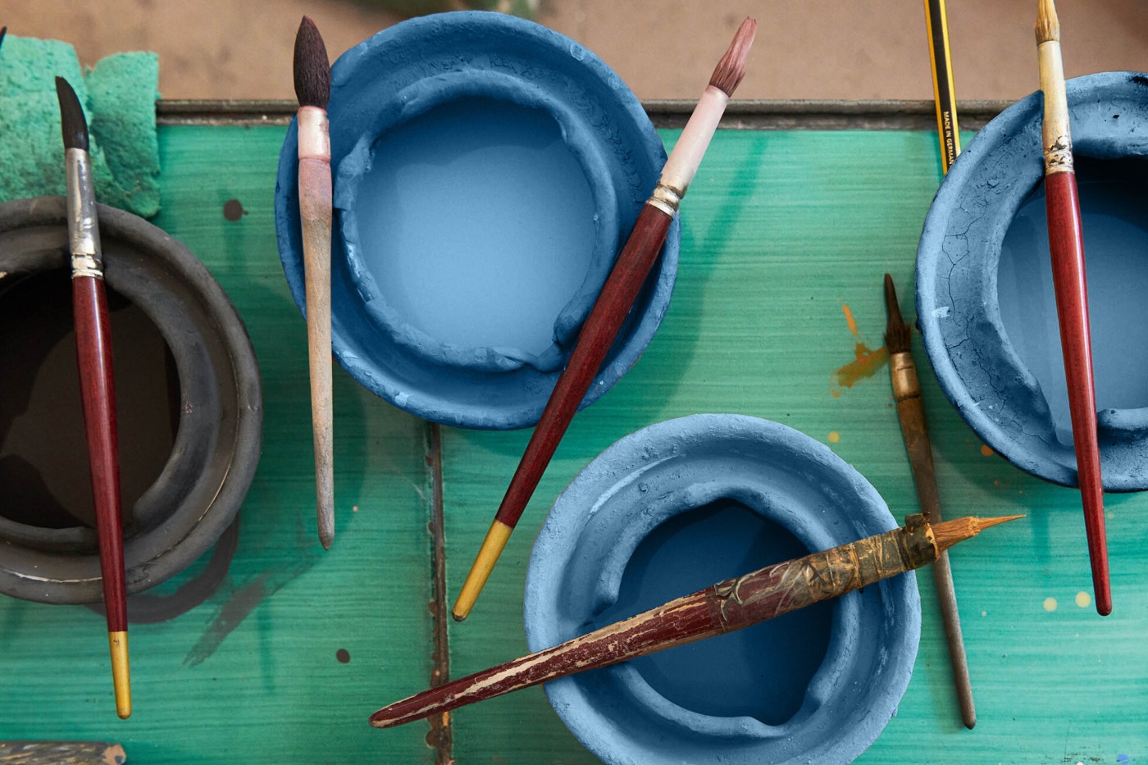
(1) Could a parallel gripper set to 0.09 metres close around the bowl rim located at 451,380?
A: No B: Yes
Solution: A: No
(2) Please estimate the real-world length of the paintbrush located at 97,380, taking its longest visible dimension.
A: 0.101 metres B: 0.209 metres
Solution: B: 0.209 metres
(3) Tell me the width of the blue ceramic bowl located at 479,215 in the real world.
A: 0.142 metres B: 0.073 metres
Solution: A: 0.142 metres
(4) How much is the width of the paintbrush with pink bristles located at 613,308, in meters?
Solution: 0.010 metres
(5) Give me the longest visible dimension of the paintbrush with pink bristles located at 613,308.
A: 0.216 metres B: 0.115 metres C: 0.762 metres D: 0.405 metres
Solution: A: 0.216 metres
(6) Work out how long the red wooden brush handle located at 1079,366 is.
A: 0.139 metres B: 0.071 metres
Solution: A: 0.139 metres
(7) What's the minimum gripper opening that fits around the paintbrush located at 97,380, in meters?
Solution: 0.011 metres
